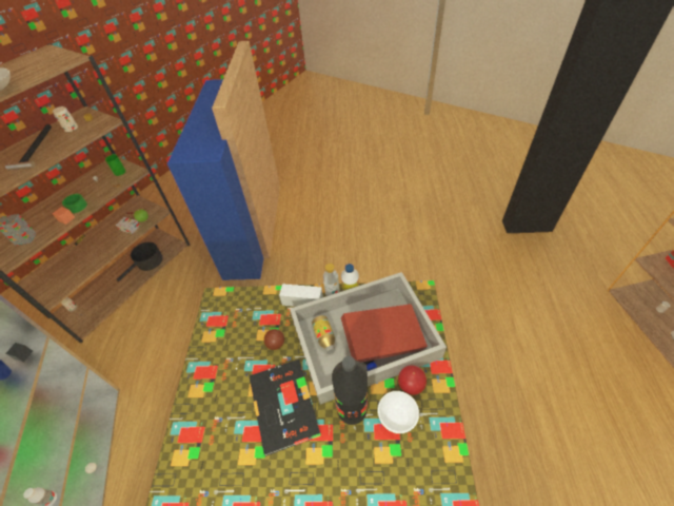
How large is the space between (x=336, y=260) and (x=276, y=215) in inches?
24.29

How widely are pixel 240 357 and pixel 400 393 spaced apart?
20.20 inches

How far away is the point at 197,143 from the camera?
6.013 feet

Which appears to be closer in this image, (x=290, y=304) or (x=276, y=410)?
(x=276, y=410)

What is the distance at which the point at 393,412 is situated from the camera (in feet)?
3.607

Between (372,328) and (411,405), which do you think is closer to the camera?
(411,405)

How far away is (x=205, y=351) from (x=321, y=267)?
1261mm

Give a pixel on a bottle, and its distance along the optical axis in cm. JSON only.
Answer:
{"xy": [350, 277], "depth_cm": 128.4}

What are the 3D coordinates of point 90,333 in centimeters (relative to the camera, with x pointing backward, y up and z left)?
(-223.1, -46.4, 142.4)

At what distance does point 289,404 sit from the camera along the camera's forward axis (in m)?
1.121

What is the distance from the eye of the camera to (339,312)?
1.324m

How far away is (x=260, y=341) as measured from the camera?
1274 mm

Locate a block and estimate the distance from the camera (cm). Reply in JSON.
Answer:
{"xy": [299, 294], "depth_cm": 131.1}

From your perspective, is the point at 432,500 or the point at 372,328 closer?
the point at 432,500

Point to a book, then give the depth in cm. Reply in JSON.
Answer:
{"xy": [283, 407], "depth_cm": 111.6}

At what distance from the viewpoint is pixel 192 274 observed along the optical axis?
2.474 m

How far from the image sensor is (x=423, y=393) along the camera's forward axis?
113.3 cm

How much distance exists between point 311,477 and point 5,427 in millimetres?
1103

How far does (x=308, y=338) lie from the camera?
4.152ft

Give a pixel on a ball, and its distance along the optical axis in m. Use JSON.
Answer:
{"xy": [274, 339], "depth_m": 1.205}

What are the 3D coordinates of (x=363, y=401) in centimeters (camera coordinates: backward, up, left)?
(-98.6, -37.7, -6.8)
